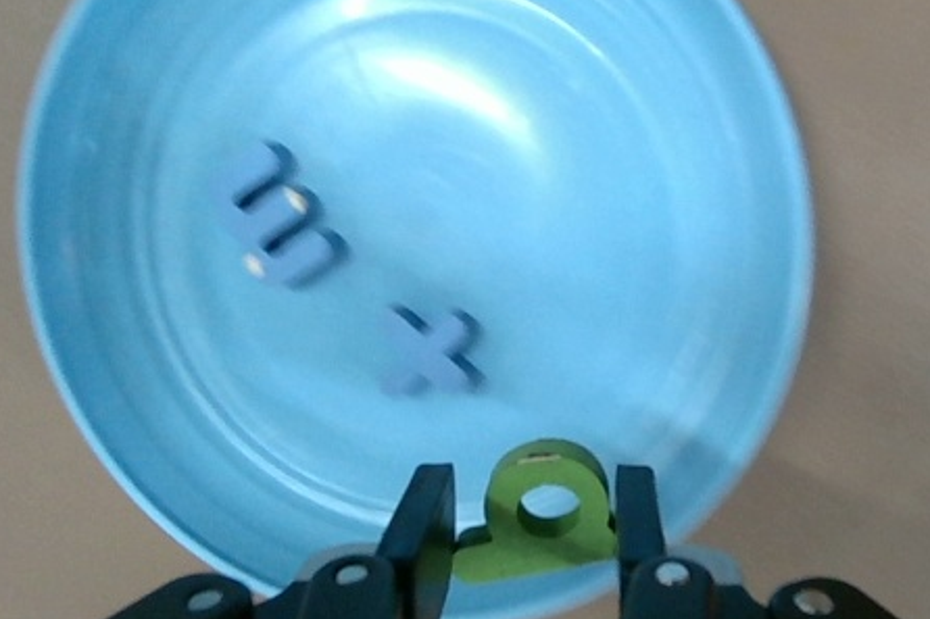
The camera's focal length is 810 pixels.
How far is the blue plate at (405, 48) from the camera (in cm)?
20.1
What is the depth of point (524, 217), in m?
0.21
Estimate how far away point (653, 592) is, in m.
0.11
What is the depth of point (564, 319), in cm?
21.3
